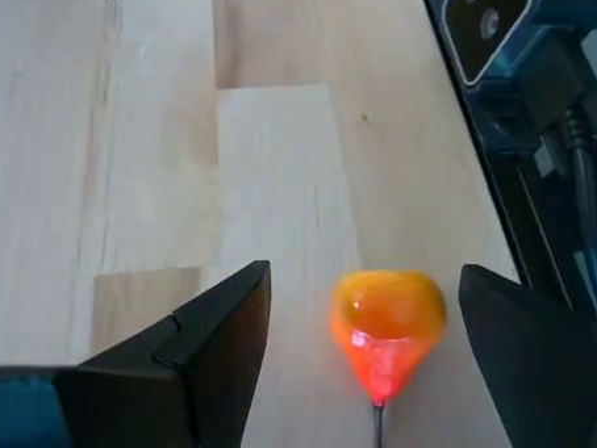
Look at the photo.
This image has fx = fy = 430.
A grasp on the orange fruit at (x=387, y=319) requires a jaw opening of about 3 cm.
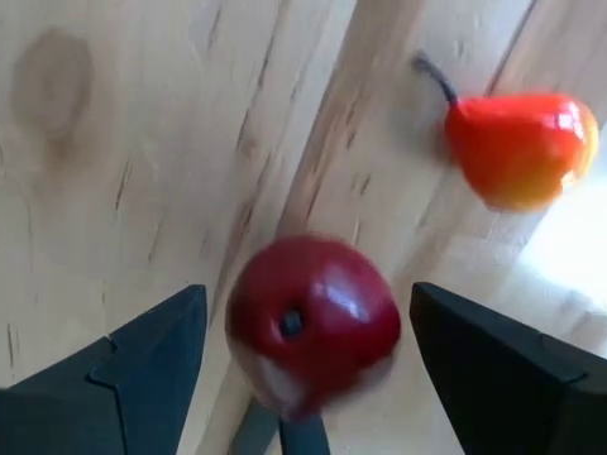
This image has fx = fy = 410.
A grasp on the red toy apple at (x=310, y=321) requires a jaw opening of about 4 cm.
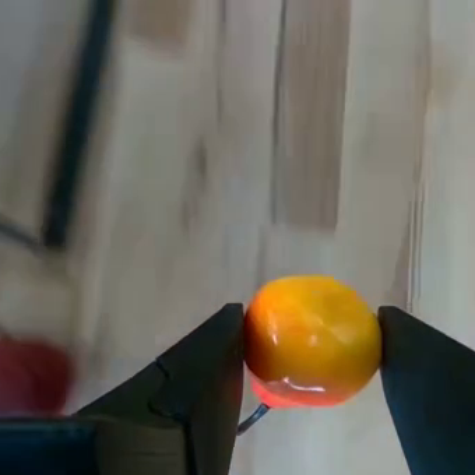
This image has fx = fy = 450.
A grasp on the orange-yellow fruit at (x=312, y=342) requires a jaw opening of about 3 cm.
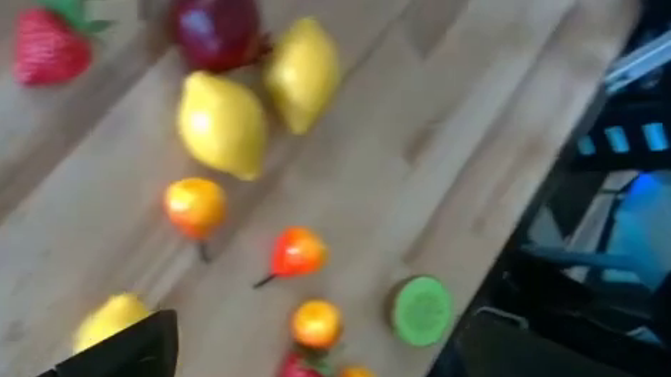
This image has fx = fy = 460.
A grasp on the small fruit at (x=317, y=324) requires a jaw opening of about 3 cm.
